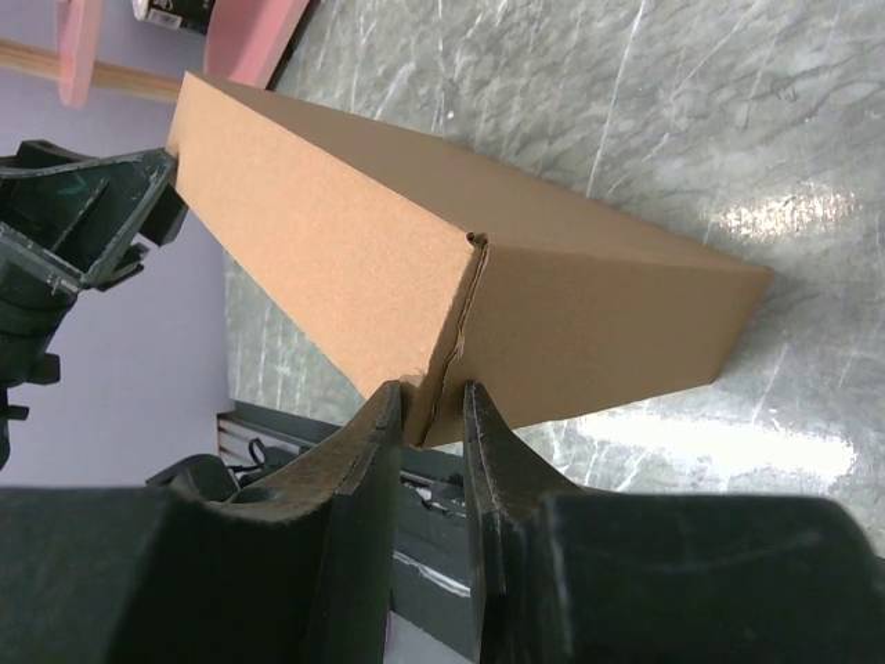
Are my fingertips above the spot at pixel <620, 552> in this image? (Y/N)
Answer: Y
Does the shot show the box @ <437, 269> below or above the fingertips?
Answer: above
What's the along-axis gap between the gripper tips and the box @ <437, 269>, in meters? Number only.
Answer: 0.016
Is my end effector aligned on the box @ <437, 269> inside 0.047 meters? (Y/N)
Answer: Y
